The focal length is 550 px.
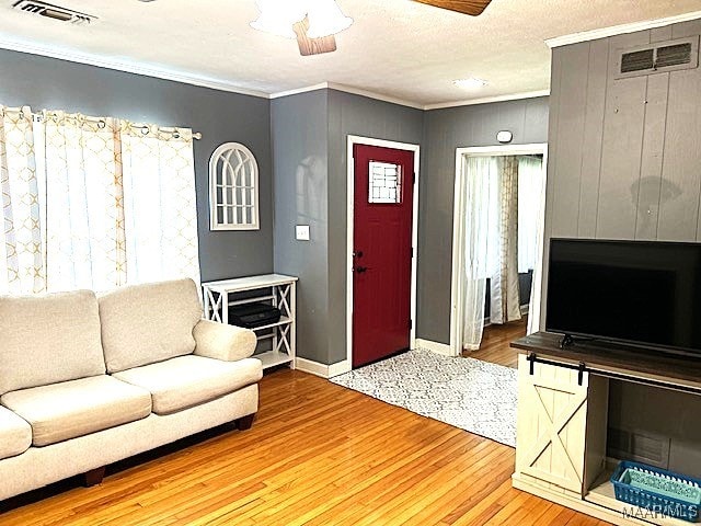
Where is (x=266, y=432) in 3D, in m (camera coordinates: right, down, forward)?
(-0.55, 1.11, 3.60)

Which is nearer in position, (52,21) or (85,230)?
(52,21)

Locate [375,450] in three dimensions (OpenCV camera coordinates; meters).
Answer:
(0.15, 1.15, 3.36)

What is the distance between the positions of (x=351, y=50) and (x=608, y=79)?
4.89 feet

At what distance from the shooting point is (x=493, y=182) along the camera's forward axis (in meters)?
6.12

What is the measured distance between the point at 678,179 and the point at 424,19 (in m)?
1.51

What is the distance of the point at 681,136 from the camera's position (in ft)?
8.97

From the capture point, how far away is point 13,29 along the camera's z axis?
10.0 ft

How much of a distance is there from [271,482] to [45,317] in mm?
1629

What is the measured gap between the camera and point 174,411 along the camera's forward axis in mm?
3162

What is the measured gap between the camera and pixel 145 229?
4.01 m

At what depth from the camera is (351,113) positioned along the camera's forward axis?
4.61 meters

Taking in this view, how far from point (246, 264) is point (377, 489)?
2.48 metres

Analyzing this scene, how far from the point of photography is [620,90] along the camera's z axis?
290 centimetres

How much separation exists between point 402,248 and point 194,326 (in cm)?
221

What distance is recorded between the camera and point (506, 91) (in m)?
4.58

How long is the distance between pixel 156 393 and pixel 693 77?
3.26 m

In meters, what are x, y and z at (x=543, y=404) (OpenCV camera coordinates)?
(0.98, 0.72, 2.78)

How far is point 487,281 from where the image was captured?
6543 millimetres

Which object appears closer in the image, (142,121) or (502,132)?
(142,121)

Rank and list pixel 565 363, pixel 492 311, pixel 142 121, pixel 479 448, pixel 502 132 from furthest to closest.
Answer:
pixel 492 311 → pixel 502 132 → pixel 142 121 → pixel 479 448 → pixel 565 363

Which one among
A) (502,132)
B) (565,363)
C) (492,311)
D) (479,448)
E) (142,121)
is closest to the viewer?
(565,363)
